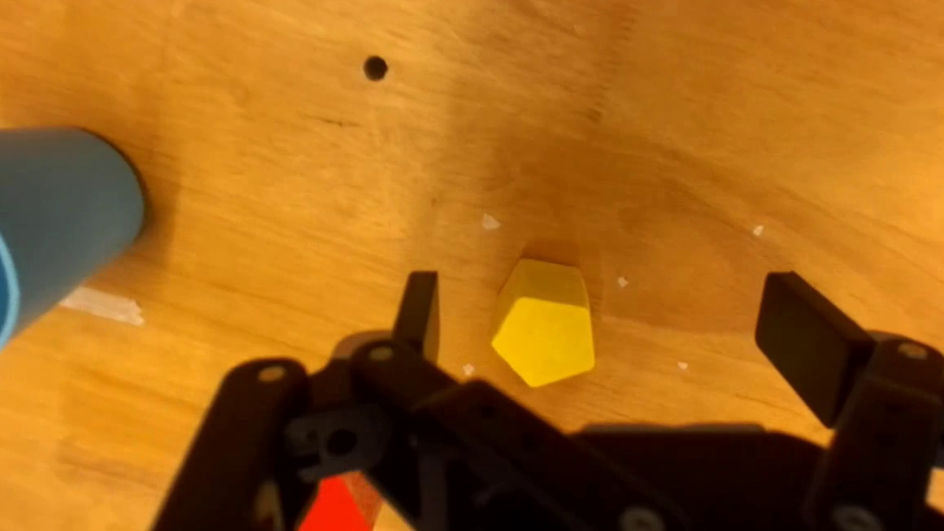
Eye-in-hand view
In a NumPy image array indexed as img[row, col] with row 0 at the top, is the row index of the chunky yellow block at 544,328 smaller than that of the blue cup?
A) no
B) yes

A) no

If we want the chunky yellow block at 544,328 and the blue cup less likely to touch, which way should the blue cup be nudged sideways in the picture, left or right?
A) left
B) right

A) left

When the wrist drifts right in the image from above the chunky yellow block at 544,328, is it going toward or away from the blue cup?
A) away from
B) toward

A) away from

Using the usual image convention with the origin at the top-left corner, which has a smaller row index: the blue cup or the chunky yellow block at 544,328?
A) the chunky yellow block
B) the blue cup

B) the blue cup

